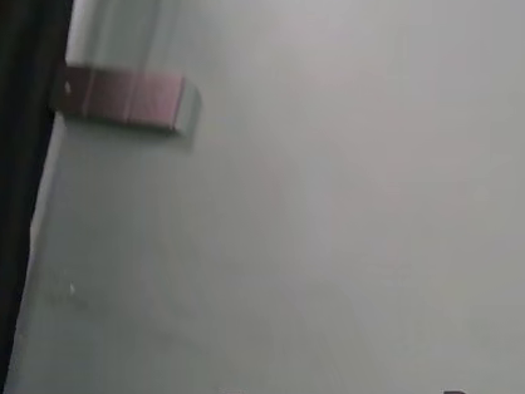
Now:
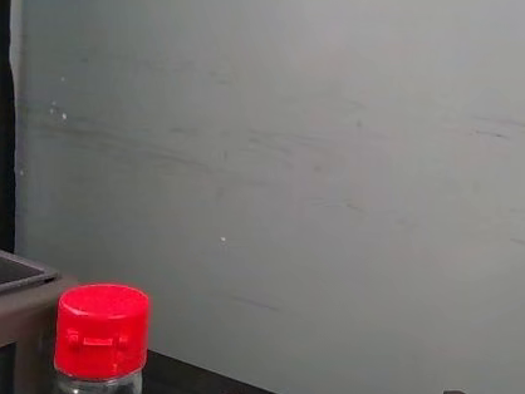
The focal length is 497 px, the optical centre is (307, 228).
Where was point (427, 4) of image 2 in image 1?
[424, 219]
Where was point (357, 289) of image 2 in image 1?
out of view
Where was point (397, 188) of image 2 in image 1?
[394, 392]
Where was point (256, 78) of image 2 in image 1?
[261, 271]
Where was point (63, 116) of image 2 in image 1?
[71, 287]
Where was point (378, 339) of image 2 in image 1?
out of view
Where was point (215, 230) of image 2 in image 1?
out of view
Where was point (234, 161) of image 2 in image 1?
[233, 348]
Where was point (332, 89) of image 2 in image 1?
[332, 288]
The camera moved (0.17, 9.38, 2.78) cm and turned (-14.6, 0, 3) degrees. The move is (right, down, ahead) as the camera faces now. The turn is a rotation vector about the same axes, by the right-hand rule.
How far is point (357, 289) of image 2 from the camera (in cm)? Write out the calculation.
Match in image 1: out of view, so can't triangulate
Depth by eye ≈ 71.1 cm
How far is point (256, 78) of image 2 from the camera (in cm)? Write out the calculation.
Match in image 1: (261, 271)
Lens distortion: small
With the camera's turn undone = (261, 271) rotated by (14.6, 0, -3) degrees = (260, 146)
Shift in y = 146 - 78 = 68 px
Pixels from centre = 146 - 228 = -82 px
Depth = (focal length × move down - pixels from centre × move ahead) / shift = (497 × 9.38 - (-82) × 2.78) / 68 = (4661.86 - (-227.96)) / 68 = 4889.82 / 68 = 71.9 cm
